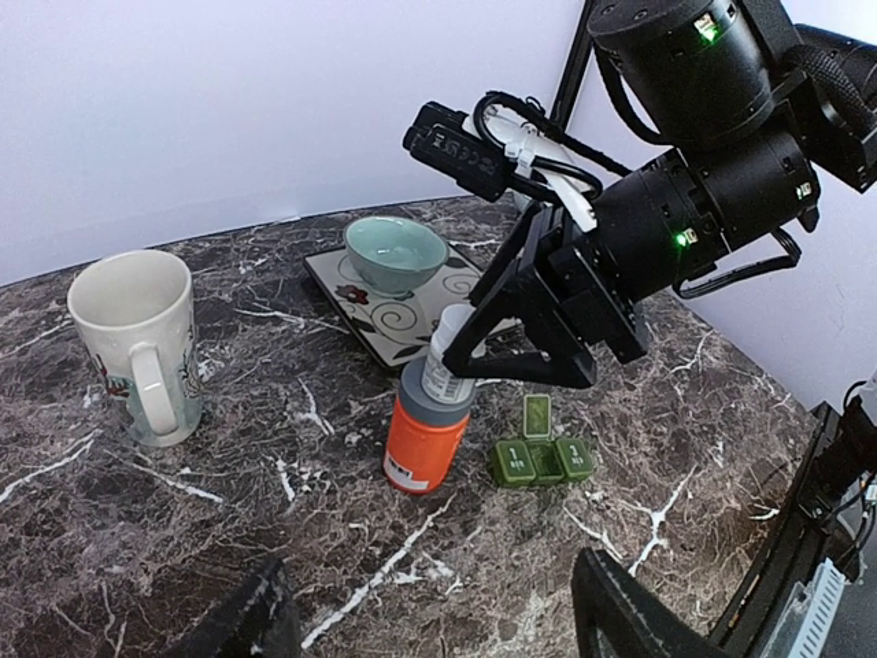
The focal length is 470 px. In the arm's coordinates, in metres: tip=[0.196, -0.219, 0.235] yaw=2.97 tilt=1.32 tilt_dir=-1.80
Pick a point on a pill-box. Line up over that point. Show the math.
Pill-box: pixel (541, 462)
Spot straight below the gripper: below the image
Error right in the image ≈ 0.142 m
Error up in the image ≈ 0.194 m
Image right, in the arm's axes = (cos(yaw), sin(yaw)) = (cos(2.97), sin(2.97)) = (-0.985, 0.171)
Image up, in the arm's axes = (-sin(yaw), cos(yaw)) = (-0.171, -0.985)
Move = error right × image right + error up × image up = 0.142 × (-0.985, 0.171) + 0.194 × (-0.171, -0.985) = (-0.173, -0.167) m
Target = tip + move = (0.196, -0.219) + (-0.173, -0.167) = (0.023, -0.386) m
Length of the move = √((-0.173)² + (-0.167)²) = 0.240 m
Already lined up (within 0.02 m)? 0.240 ≥ 0.02, so no
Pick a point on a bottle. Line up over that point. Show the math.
Bottle: pixel (425, 439)
Spot straight below the gripper: below the image
Error right in the image ≈ 0.028 m
Error up in the image ≈ 0.161 m
Image right, in the arm's axes = (cos(yaw), sin(yaw)) = (cos(2.97), sin(2.97)) = (-0.985, 0.171)
Image up, in the arm's axes = (-sin(yaw), cos(yaw)) = (-0.171, -0.985)
Move = error right × image right + error up × image up = 0.028 × (-0.985, 0.171) + 0.161 × (-0.171, -0.985) = (-0.055, -0.154) m
Target = tip + move = (0.196, -0.219) + (-0.055, -0.154) = (0.141, -0.373) m
Length of the move = √((-0.055)² + (-0.154)²) = 0.164 m
Already lined up (within 0.02 m)? 0.164 ≥ 0.02, so no
